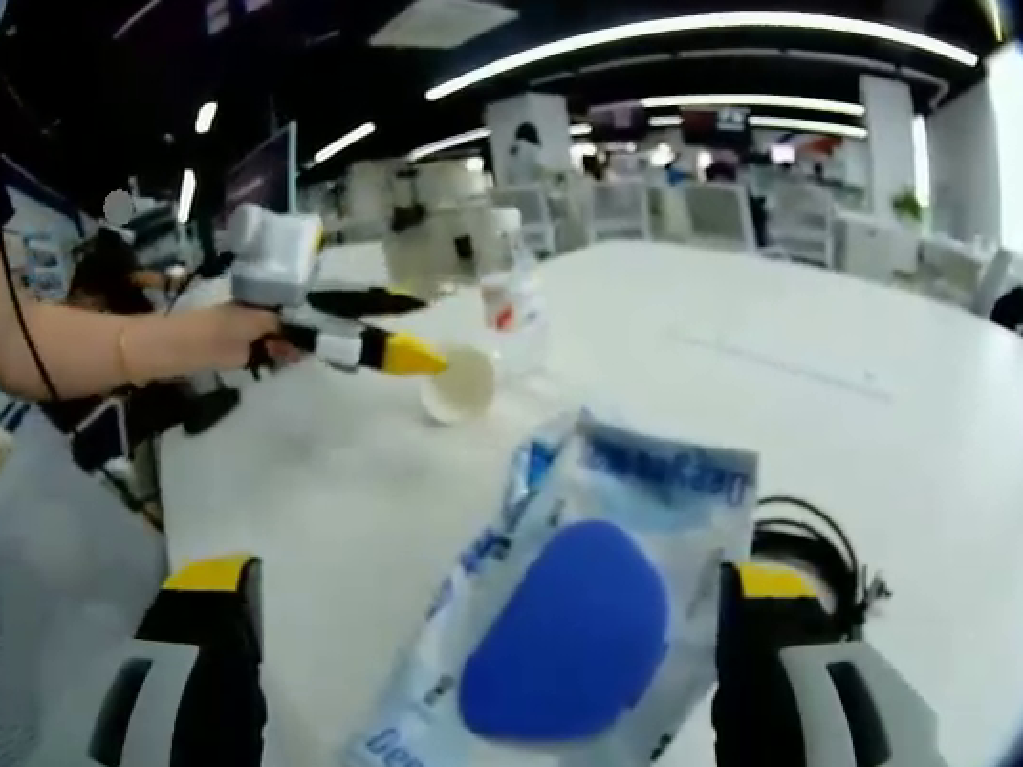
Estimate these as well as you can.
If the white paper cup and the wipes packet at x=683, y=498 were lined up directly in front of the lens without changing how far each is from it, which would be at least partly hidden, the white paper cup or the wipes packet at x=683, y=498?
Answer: the white paper cup
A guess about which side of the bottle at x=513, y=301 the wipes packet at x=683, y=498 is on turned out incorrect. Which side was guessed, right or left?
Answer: left
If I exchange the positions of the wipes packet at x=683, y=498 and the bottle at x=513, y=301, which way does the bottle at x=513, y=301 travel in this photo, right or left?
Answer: right
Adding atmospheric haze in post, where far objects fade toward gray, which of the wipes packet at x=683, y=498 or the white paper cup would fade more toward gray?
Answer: the white paper cup
